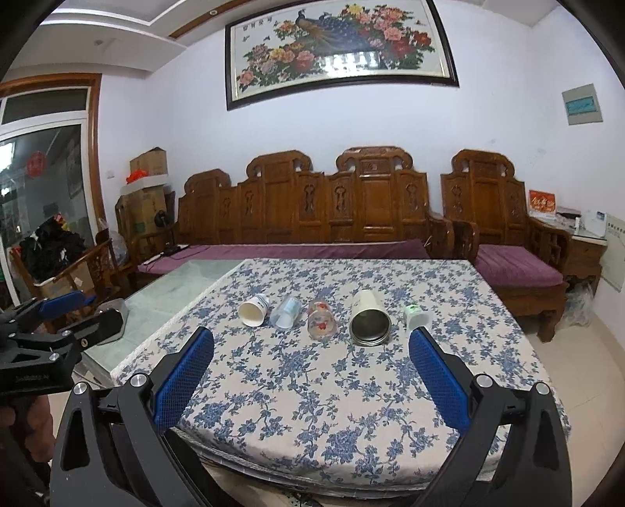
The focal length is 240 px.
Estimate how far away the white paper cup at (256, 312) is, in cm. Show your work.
Physical span ≈ 6.8 cm
Edges: (248, 299), (263, 322)
Apparent span = √((263 − 248)² + (322 − 299)²) = 27 px
Depth = focal length × physical span / apparent span = 240 × 6.8 / 27 = 60.4 cm
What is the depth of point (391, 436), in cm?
27.7
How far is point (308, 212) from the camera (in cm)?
166.5
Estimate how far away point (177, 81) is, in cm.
162.3
